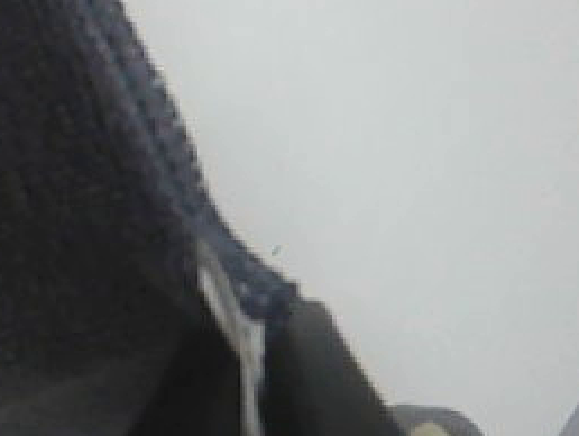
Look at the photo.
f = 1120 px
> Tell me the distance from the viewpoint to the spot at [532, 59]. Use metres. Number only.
0.795
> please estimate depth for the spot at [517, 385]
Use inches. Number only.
29.7
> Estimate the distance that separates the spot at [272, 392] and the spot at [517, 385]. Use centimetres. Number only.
67.4
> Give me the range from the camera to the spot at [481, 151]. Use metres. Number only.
0.739
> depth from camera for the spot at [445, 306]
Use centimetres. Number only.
69.9
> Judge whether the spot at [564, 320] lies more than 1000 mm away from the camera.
No
